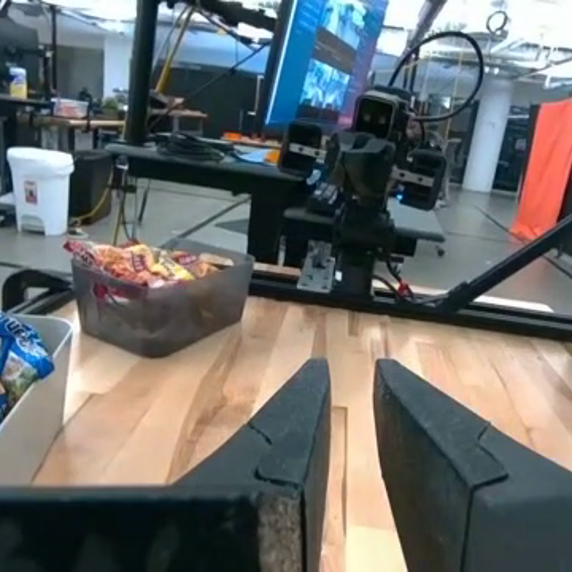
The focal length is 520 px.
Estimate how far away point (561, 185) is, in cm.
452.2
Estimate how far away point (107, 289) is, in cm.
55.2
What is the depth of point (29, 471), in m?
0.34
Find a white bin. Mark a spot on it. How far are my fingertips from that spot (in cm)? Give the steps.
Where the fingertips would meet: at (354, 381), depth ≈ 11.0 cm
White bin: at (42, 167), depth ≈ 415.9 cm
Forward = object depth - fingertip depth = 415.9 - 11.0 = 404.9 cm
Right of the fingertips ≈ -215.8 cm
Down from the fingertips ≈ -102.3 cm
Straight-line distance = sqrt(forward^2 + right^2 + down^2) = sqrt(404.9^2 + (-215.8)^2 + (-102.3)^2) = 470.1 cm
